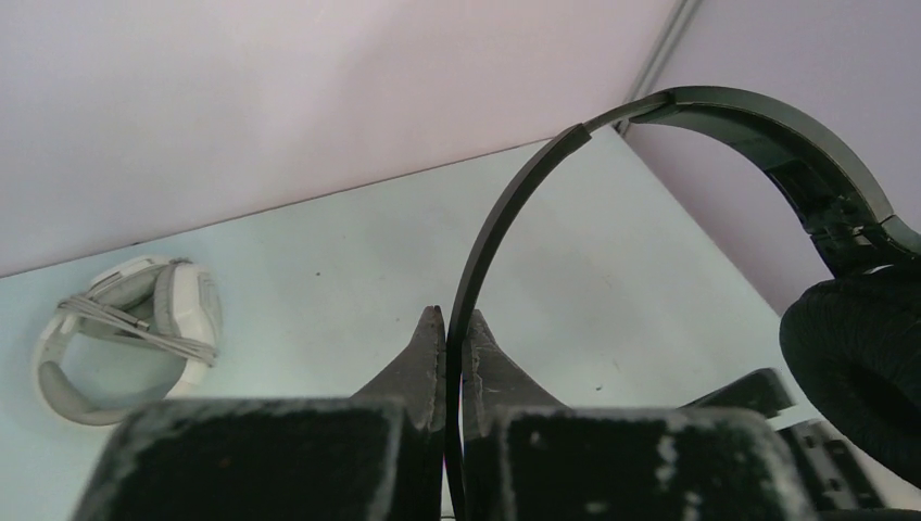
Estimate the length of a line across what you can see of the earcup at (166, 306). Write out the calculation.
Real size ≈ 8.0 cm
Endpoints: (166, 334), (167, 266)
Apparent size = √((167 − 166)² + (334 − 266)²) = 68 px
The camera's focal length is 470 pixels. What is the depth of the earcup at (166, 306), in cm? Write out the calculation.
Depth = focal length × real size / apparent size = 470 × 8.0 / 68 = 55.3 cm
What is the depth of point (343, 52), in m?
0.58
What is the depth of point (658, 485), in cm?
3.1
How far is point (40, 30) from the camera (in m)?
0.42
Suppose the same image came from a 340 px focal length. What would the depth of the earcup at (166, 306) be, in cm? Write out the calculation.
Depth = focal length × real size / apparent size = 340 × 8.0 / 68 = 40.0 cm
